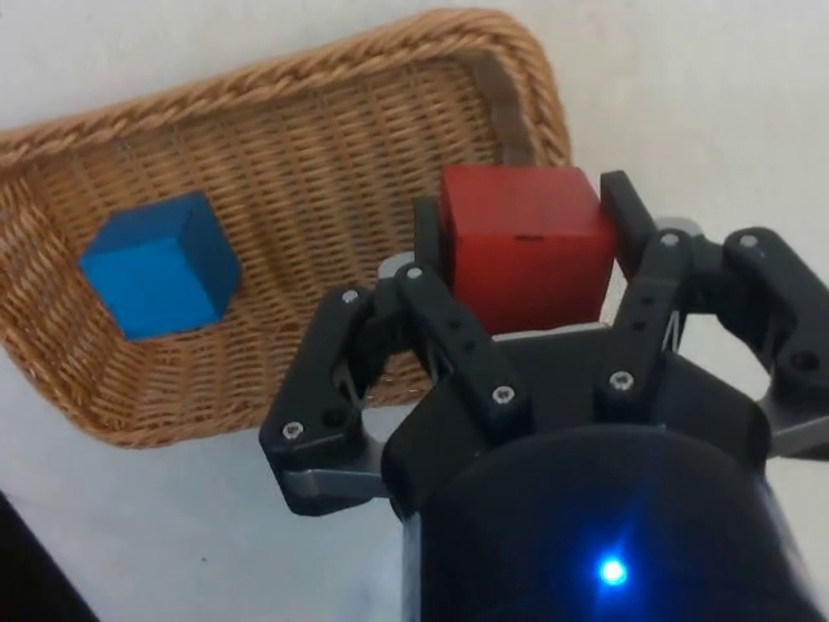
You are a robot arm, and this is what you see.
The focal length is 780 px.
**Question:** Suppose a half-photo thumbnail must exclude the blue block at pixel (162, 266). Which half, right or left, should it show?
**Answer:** right

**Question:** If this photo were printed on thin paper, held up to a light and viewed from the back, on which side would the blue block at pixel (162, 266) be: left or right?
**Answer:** right

